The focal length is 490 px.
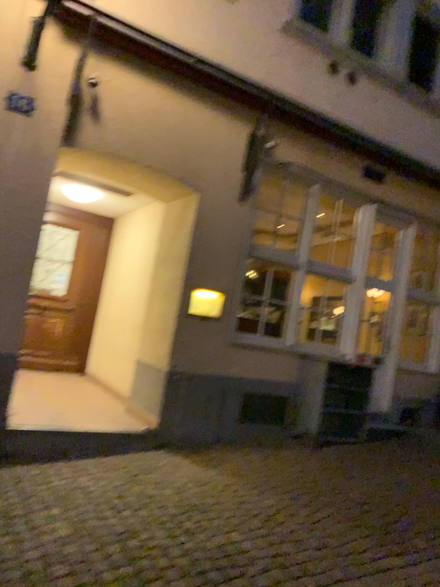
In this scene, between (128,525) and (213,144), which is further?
(213,144)

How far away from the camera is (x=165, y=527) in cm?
286

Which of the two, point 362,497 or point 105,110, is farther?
point 105,110

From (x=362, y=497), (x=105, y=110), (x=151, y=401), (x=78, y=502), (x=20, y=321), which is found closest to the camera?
(x=78, y=502)

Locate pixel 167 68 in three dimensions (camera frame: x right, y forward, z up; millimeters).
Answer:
(-488, 4586, 2051)

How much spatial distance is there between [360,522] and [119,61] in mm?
4224

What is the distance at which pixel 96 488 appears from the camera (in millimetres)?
3375

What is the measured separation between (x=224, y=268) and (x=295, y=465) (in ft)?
6.46

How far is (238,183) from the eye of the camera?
497 cm

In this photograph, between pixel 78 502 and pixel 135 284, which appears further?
pixel 135 284

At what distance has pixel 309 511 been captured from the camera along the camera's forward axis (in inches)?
131

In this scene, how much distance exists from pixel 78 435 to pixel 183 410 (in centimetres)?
104

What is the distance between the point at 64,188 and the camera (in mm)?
4887

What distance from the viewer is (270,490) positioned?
365cm

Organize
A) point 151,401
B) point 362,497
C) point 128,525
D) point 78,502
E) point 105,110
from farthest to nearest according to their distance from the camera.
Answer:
1. point 151,401
2. point 105,110
3. point 362,497
4. point 78,502
5. point 128,525

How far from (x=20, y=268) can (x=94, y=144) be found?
128 cm

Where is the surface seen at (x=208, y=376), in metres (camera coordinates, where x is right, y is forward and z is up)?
(-0.11, 4.89, -0.89)

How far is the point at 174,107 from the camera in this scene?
468 cm

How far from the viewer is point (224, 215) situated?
4934 millimetres

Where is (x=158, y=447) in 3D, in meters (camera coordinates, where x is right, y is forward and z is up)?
(-0.58, 4.60, -1.51)

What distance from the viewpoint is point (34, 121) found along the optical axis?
4.09 m

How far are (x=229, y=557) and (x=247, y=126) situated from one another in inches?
153

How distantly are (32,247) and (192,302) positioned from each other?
62.4 inches
